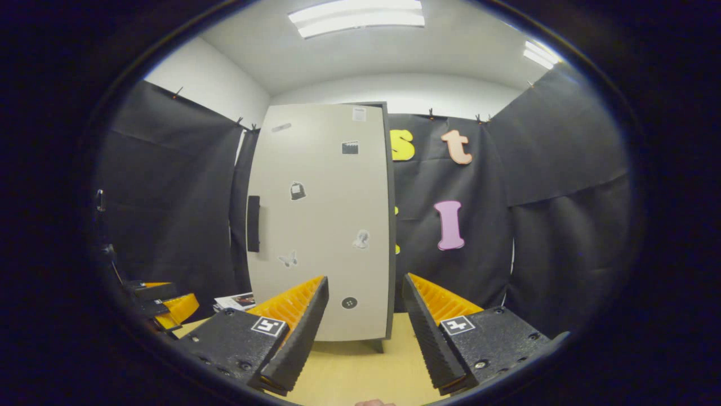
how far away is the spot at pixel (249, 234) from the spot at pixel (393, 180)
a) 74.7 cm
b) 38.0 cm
b
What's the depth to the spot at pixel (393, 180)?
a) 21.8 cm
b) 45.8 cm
b
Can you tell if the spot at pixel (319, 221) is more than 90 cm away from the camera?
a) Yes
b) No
b
